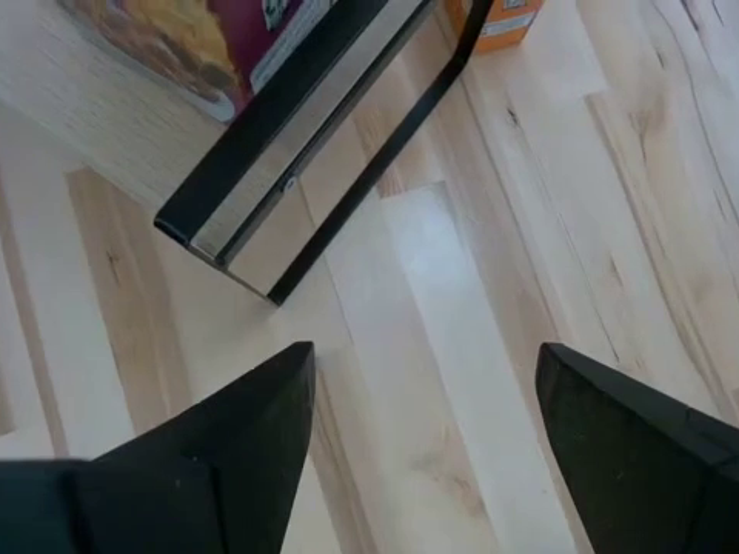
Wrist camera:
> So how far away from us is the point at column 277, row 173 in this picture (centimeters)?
about 15.7 centimeters
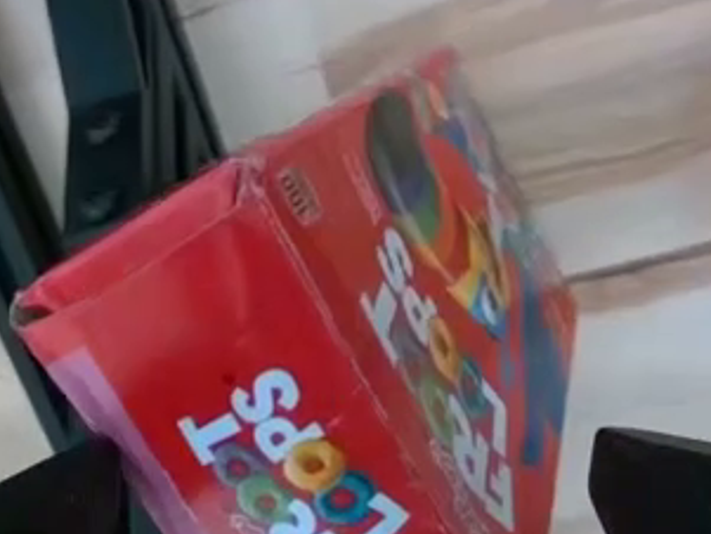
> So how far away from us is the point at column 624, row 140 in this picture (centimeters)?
about 19.4 centimeters
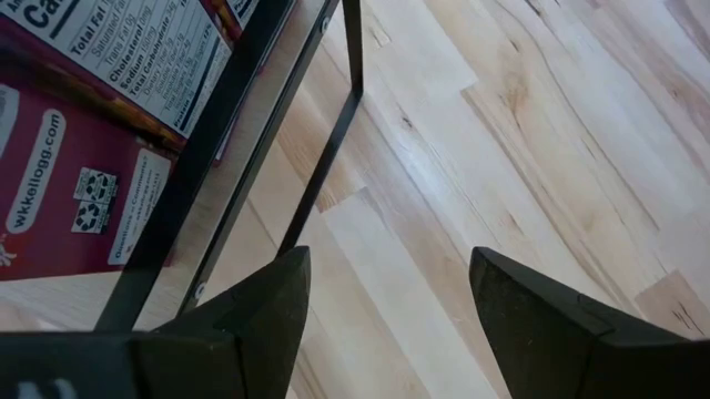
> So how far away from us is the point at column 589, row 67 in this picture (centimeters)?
about 31.2 centimeters
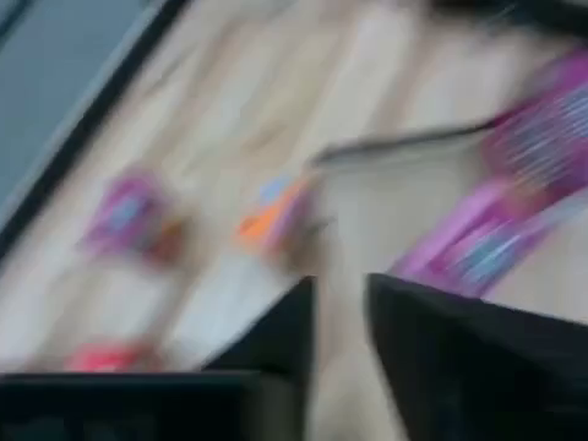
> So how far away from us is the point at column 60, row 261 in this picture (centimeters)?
about 47.6 centimeters
